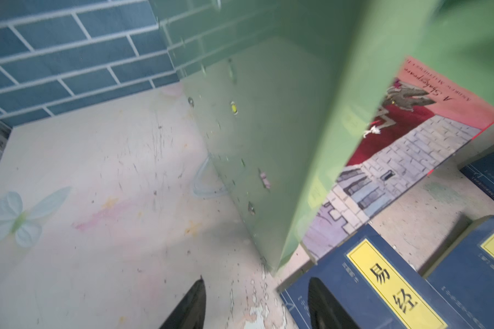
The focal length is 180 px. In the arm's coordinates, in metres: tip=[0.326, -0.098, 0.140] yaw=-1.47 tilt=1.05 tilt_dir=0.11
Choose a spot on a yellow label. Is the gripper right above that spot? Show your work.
Yellow label: at (412, 310)
Where the gripper would land: (257, 300)
Gap right in the picture: about 0.151 m
Gap up in the picture: about -0.010 m
Picture right, in the arm's axes = (cos(yaw), sin(yaw)) = (cos(-1.47), sin(-1.47)) = (0.101, -0.995)
Picture up, in the arm's axes = (-sin(yaw), cos(yaw)) = (0.995, 0.101)
Move = gap right * picture right + gap up * picture up = 0.151 * (0.101, -0.995) + (-0.010) * (0.995, 0.101) = (0.005, -0.151) m
New position = tip + move = (0.326, -0.098) + (0.005, -0.151) = (0.331, -0.249) m
Distance to move = sqrt(0.005^2 + (-0.151)^2) = 0.151 m
Lined up (within 0.02 m)? 0.151 >= 0.02, so no
